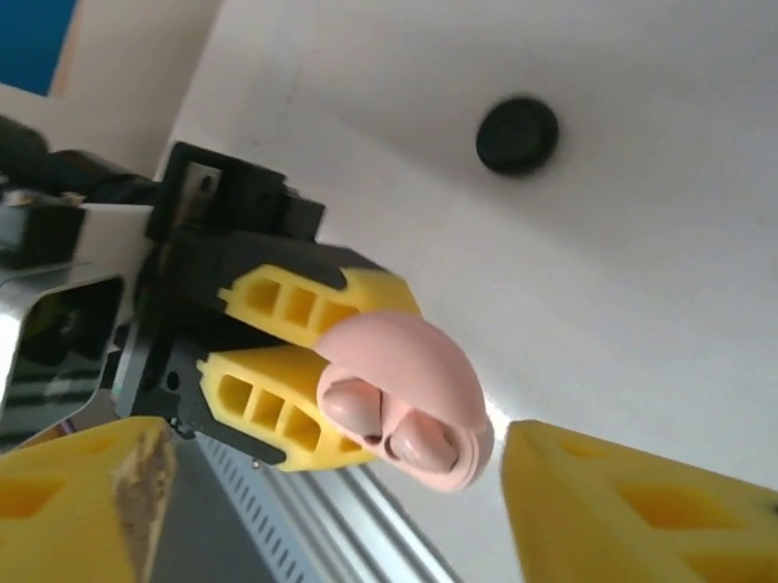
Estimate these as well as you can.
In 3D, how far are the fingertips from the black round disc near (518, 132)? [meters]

0.269 m

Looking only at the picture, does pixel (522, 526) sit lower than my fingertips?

yes

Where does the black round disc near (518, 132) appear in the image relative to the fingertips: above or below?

above

